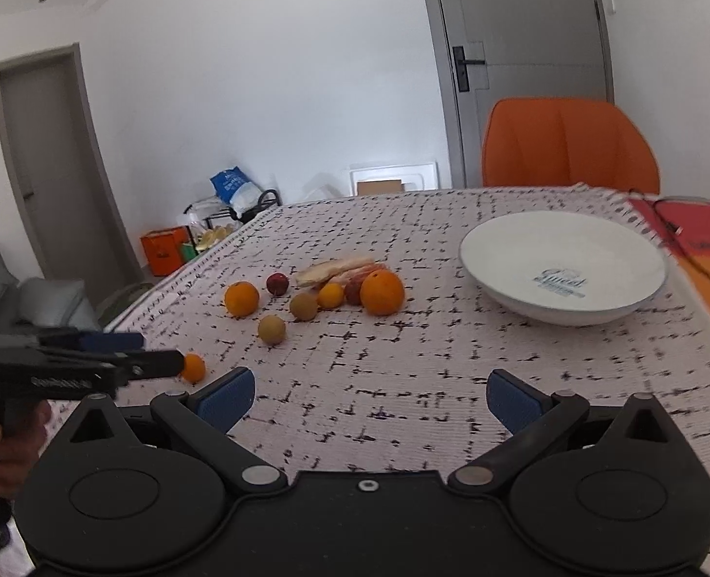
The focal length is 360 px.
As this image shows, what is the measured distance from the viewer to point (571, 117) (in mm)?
724

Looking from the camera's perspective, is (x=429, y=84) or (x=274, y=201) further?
(x=274, y=201)

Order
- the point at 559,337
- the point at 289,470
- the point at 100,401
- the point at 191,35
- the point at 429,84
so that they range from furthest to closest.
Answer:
the point at 191,35
the point at 429,84
the point at 559,337
the point at 289,470
the point at 100,401

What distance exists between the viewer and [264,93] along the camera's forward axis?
1.813m

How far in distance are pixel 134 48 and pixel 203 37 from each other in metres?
0.658

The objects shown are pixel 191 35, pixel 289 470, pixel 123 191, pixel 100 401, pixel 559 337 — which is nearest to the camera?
pixel 100 401

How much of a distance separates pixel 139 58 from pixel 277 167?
140.3cm

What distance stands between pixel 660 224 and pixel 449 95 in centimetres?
144.3

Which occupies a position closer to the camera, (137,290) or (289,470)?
(289,470)

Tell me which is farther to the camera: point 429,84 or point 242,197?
point 242,197

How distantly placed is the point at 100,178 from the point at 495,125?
2.671 metres

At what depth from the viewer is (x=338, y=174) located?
1.950m

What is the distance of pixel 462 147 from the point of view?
1666 mm

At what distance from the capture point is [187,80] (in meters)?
1.860

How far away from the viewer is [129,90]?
1.974 metres

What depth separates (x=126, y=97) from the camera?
6.598 ft

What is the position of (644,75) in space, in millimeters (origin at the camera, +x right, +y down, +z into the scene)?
(1133, -844, 896)

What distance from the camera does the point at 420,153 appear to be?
1.758 meters

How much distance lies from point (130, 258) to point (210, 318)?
2.659 metres

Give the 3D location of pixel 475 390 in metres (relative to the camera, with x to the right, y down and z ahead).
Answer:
(0.081, 0.070, 0.231)

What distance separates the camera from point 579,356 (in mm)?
231

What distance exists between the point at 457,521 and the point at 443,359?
0.740 feet

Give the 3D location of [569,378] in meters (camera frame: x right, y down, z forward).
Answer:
(0.149, 0.063, 0.217)
